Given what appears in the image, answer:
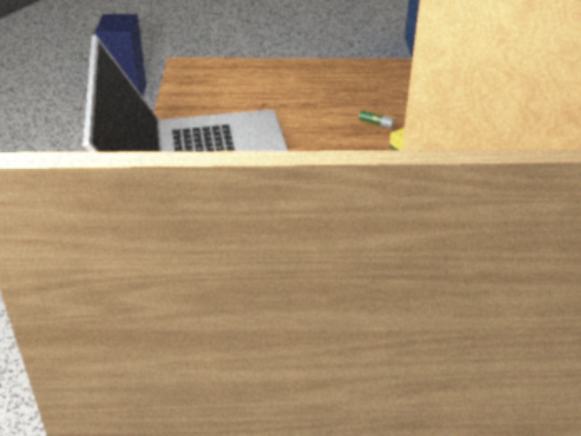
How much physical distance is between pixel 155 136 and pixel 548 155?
85.9cm

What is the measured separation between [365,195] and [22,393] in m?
1.308

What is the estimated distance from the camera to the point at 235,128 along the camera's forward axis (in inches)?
53.71

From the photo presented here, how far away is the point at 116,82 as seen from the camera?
1.234 meters

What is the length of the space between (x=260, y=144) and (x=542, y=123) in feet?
1.993

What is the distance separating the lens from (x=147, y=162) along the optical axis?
1.922ft

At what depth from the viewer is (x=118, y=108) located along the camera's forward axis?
46.25 inches

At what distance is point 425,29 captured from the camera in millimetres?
859

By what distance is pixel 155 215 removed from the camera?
2.022ft

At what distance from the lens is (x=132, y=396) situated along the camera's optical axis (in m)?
0.780

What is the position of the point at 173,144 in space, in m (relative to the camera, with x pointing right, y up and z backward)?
(-0.221, 0.140, -1.319)

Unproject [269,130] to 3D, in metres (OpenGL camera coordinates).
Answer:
(-0.042, 0.171, -1.358)

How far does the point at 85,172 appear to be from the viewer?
584 millimetres

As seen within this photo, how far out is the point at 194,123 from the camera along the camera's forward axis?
4.508ft

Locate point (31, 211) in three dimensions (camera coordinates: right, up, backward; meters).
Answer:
(-0.222, 0.007, -0.610)
